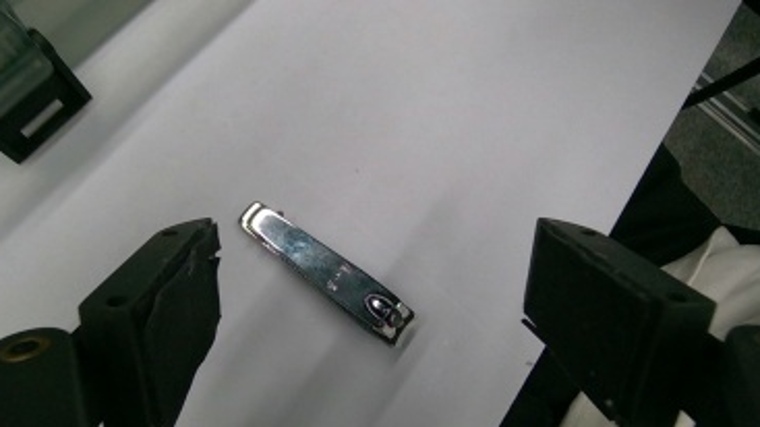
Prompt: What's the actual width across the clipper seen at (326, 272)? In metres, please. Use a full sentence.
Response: The clipper seen at (326, 272) measures 0.012 m across.

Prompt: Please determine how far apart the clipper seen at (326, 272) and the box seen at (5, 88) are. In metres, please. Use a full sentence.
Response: From the clipper seen at (326, 272) to the box seen at (5, 88) it is 0.088 m.

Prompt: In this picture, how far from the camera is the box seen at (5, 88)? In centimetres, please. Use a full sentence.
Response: The range from the camera to the box seen at (5, 88) is 10.3 cm.

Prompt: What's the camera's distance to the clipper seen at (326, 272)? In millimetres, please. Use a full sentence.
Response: The distance from the camera to the clipper seen at (326, 272) is 126 mm.

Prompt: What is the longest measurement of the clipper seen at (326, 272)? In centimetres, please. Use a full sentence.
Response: Taking its longest dimension, the clipper seen at (326, 272) measures about 5.7 cm.

